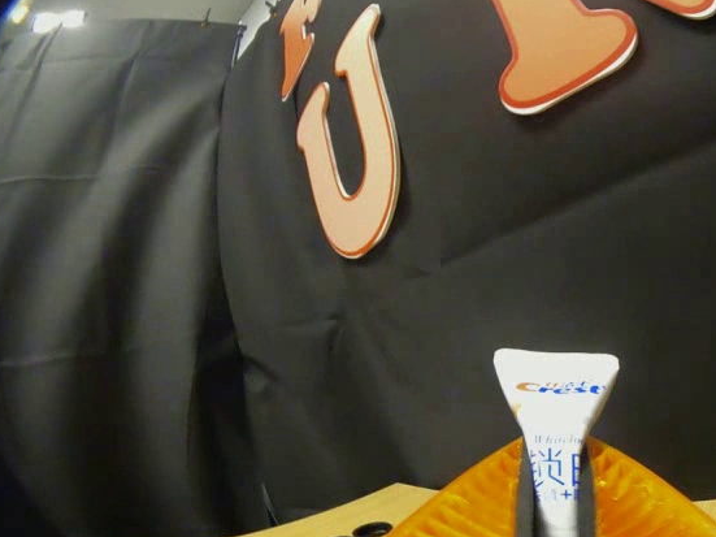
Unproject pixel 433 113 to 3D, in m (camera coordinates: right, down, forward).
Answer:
(0.057, -0.154, 0.343)

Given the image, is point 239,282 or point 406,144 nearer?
point 406,144

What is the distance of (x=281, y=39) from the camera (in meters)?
0.819

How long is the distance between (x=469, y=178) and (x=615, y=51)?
161 mm

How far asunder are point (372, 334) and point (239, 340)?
361 mm

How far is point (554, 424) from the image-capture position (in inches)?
4.65

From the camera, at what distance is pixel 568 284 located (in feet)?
0.840

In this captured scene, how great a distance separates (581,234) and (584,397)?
155 mm

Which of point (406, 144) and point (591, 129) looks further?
point (406, 144)

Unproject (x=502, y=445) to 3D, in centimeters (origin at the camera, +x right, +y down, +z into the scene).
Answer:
(12.6, 20.1, 36.3)

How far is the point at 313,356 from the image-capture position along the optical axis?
66.8cm

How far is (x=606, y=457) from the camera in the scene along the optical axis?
0.325 feet

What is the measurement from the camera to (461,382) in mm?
390

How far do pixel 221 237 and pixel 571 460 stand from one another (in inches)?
32.41

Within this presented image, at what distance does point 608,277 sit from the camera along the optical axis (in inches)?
8.93

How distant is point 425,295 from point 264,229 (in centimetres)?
45.0

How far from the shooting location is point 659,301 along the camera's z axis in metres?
0.198

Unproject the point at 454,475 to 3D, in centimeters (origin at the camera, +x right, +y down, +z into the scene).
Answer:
(9.3, 29.5, 46.0)

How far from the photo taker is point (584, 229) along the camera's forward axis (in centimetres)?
23.6

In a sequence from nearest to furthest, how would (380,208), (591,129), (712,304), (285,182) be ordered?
(712,304) < (591,129) < (380,208) < (285,182)

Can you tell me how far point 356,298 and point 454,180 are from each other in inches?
10.22

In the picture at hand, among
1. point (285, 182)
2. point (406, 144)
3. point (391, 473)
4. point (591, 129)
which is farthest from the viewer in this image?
point (285, 182)

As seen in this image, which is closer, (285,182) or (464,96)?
(464,96)
